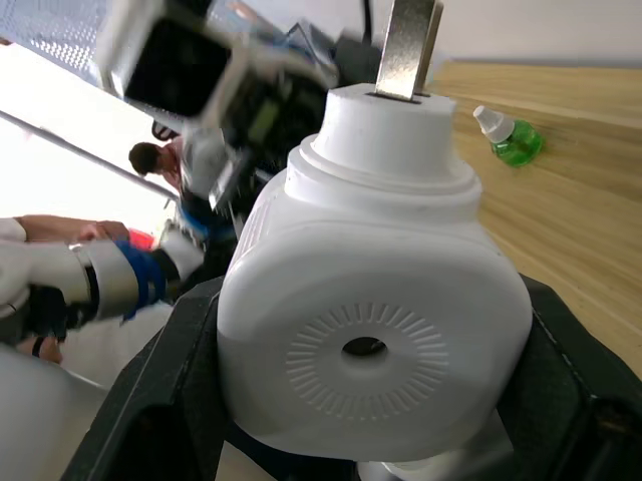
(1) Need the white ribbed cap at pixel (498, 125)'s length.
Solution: 4.3cm
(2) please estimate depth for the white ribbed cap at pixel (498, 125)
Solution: 40.1cm
